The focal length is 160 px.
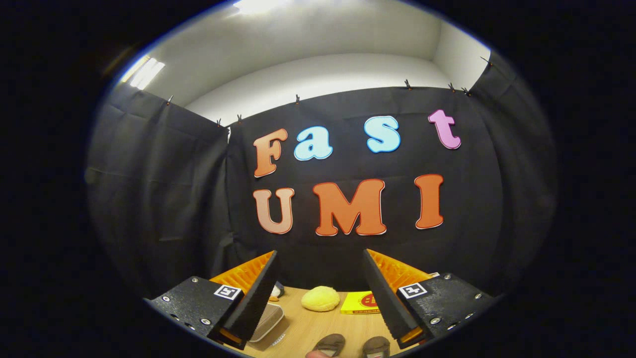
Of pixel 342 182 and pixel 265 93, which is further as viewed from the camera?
pixel 265 93

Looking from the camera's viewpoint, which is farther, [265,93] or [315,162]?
[265,93]

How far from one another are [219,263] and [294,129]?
1.220 m

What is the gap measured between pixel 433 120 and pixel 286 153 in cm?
92.8

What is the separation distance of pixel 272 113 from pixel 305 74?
1043 mm

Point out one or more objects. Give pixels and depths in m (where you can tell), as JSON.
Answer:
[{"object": "flat yellow packet", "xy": [358, 303], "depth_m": 0.505}, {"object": "wooden tabletop", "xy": [318, 330]}, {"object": "black cloth wall", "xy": [159, 199]}]

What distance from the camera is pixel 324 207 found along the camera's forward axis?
849mm

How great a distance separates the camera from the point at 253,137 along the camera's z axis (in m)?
1.141

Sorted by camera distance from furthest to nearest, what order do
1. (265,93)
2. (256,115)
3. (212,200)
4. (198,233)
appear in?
(265,93) → (256,115) → (212,200) → (198,233)

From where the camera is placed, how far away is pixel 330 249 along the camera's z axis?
815mm

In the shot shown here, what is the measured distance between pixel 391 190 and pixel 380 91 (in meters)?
0.724

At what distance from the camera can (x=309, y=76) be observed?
1539mm

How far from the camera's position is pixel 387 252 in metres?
0.716

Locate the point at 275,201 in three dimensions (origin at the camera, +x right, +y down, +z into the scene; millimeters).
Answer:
(-299, 112, 975)

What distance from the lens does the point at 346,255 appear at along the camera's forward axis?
781 millimetres

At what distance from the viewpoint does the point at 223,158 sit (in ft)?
3.904

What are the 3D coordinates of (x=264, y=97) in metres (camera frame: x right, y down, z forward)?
(-0.721, -1.247, 1.633)

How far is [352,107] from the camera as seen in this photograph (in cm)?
88.3
